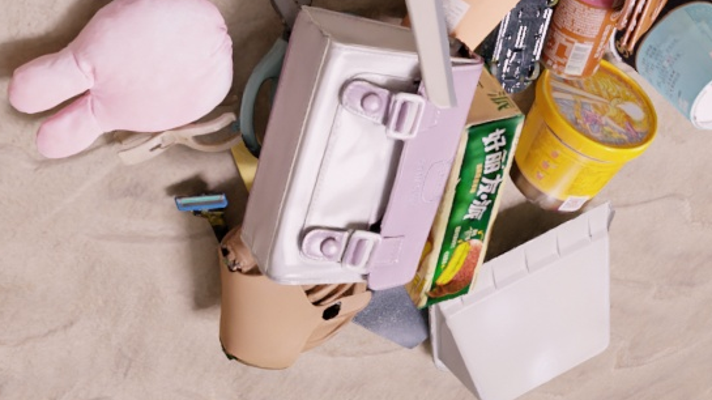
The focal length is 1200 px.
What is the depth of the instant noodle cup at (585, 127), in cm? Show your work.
Endpoints: (576, 77), (575, 211)
Real span ≈ 12.7 cm
Span in pixels = √((576 − 575)² + (211 − 77)²) = 134 px
Distance from the camera = focal length × real span / span in pixels = 1200 × 12.7 / 134 = 113.7 cm
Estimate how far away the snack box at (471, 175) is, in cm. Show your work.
Endpoints: (500, 83), (422, 309)
Real span ≈ 21.4 cm
Span in pixels = √((500 − 422)² + (309 − 83)²) = 239 px
Distance from the camera = focal length × real span / span in pixels = 1200 × 21.4 / 239 = 107.4 cm
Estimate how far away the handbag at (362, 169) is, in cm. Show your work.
Endpoints: (380, 20), (308, 286)
Real span ≈ 21.1 cm
Span in pixels = √((380 − 308)² + (286 − 20)²) = 276 px
Distance from the camera = focal length × real span / span in pixels = 1200 × 21.1 / 276 = 91.7 cm
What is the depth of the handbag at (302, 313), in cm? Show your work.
Endpoints: (220, 298), (371, 298)
Real span ≈ 13.6 cm
Span in pixels = 371 − 220 = 151 px
Distance from the camera = focal length × real span / span in pixels = 1200 × 13.6 / 151 = 108.1 cm
